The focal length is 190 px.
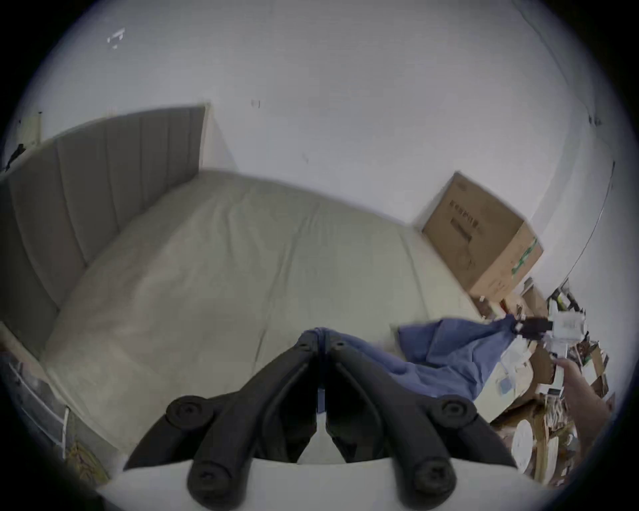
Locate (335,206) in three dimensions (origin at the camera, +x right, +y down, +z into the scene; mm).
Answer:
(85, -279, 1021)

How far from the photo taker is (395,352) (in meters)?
0.420

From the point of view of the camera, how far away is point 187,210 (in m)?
0.588

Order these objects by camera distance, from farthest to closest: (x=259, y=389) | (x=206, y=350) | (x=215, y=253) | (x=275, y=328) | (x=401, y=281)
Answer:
(x=401, y=281) > (x=215, y=253) > (x=275, y=328) > (x=206, y=350) > (x=259, y=389)

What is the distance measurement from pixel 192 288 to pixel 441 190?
4.566 ft

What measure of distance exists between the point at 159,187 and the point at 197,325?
59.7 cm

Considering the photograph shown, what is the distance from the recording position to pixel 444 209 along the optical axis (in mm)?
1064

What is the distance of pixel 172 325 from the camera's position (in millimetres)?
294

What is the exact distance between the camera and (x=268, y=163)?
0.925m

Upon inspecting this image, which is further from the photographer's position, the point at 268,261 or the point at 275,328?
the point at 268,261

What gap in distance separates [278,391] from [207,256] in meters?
0.506

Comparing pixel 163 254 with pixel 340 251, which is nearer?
pixel 163 254

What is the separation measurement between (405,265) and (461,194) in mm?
680

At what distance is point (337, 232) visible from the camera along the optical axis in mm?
791

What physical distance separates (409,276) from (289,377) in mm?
752

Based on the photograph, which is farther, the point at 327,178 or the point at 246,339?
the point at 327,178

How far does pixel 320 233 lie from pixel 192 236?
466mm

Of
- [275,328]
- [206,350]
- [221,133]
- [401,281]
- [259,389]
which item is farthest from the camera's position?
[221,133]

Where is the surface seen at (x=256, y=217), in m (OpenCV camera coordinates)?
(-0.241, -0.149, 0.686)

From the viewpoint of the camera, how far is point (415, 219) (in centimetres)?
118.1

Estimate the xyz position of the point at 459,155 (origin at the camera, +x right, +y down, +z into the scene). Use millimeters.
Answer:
(888, -642, 880)

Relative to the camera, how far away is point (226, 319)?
1.168ft

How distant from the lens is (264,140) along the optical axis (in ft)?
2.756
